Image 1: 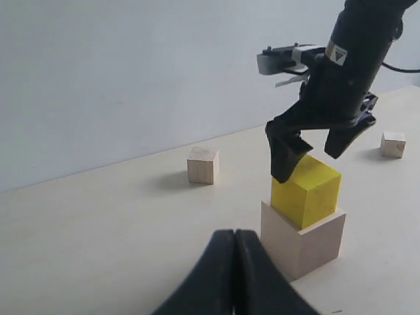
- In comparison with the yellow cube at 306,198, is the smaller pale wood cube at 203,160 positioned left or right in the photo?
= left
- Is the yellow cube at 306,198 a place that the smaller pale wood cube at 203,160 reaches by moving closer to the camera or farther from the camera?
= closer
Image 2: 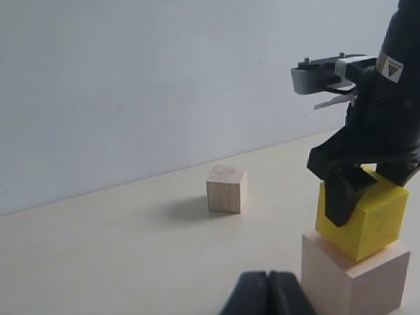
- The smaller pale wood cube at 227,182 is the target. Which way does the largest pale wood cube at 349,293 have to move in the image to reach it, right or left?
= left
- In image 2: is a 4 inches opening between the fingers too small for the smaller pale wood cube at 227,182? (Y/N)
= N
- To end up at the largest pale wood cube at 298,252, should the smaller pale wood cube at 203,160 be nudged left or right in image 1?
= right
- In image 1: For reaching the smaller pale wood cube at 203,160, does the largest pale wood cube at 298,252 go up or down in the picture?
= up
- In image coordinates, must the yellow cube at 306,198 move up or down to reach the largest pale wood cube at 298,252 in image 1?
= down
